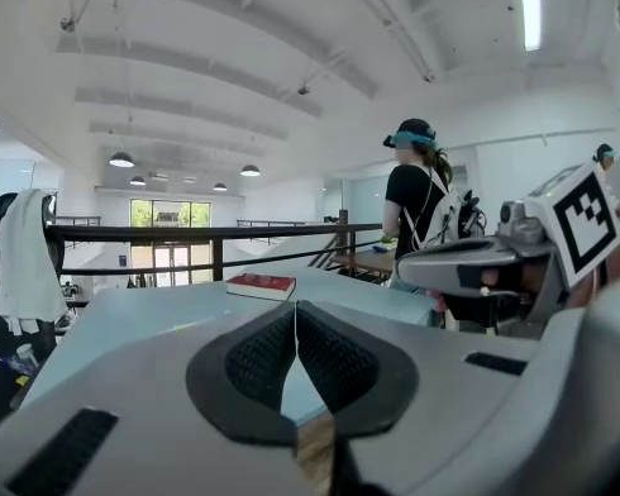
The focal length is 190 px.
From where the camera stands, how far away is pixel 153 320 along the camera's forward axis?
497 mm

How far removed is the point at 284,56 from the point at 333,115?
7.121 ft

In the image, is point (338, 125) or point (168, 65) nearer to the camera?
point (168, 65)

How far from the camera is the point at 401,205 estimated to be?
0.806 m

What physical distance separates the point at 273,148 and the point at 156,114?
11.673 ft

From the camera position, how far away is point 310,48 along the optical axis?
1.900 metres

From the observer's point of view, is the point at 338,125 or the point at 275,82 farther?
the point at 338,125

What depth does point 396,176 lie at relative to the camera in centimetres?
78.4

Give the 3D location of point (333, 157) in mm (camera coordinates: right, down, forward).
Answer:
(604, -2210, 4325)

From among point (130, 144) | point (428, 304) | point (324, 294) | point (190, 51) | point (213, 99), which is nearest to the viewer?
point (428, 304)

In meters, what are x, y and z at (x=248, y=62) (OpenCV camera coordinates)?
(-1.028, -3.143, 2.220)

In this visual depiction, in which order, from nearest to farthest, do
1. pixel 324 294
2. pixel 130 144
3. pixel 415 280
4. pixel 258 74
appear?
pixel 415 280
pixel 324 294
pixel 258 74
pixel 130 144

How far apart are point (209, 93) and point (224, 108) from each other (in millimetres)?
664

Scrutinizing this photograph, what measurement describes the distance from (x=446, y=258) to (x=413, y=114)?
4194 mm

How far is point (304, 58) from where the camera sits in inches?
87.75

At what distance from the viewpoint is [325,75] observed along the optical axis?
2.568 metres

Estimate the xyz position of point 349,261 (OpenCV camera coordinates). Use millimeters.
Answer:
(359, 124, 1723)

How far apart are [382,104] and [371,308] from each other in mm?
4315

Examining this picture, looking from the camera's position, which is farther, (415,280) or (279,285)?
(279,285)

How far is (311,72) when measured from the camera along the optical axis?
2593mm

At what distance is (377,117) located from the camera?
11.095 ft

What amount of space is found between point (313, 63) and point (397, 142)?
3.037 metres

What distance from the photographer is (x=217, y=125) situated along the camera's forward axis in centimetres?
395.2
